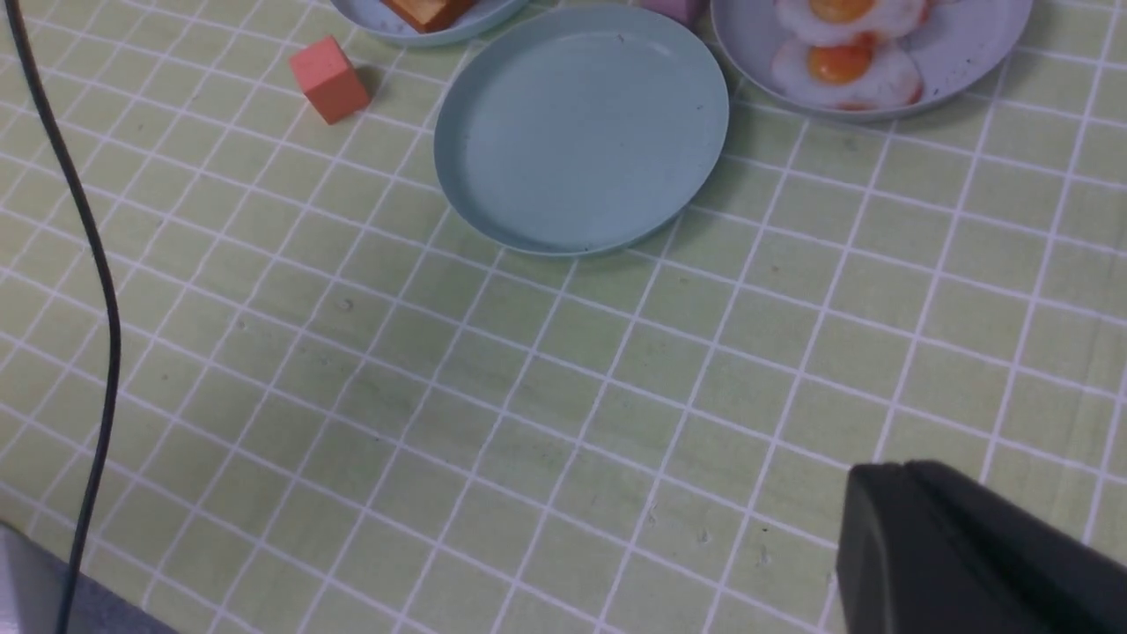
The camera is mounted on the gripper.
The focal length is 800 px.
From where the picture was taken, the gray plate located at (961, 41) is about 482 mm away.
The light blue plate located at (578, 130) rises 15 mm from the work surface.
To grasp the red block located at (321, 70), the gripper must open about 37 mm.
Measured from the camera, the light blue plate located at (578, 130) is 516 mm away.
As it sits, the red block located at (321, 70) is 36 mm tall.
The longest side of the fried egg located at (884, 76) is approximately 86 mm.
